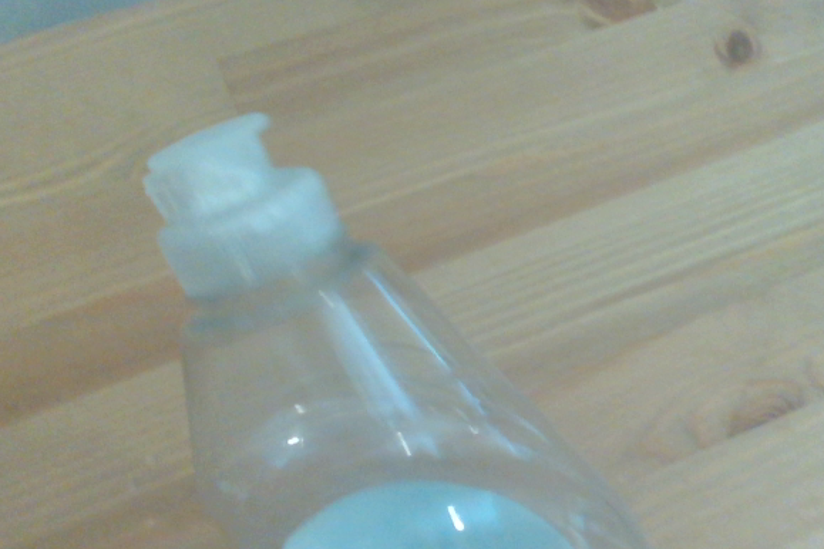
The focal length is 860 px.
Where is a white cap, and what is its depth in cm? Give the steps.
Position in the image: (236, 212)
Edge pixels: (159, 237), (318, 173)
Apparent size = √((318 - 159)² + (237 - 173)²) = 171 px
True size ≈ 6.9 cm
Depth = focal length · true size / apparent size = 860 · 6.9 / 171 = 34.7 cm
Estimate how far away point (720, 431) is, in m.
0.324
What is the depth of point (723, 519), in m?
0.311
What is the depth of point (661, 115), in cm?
38.4
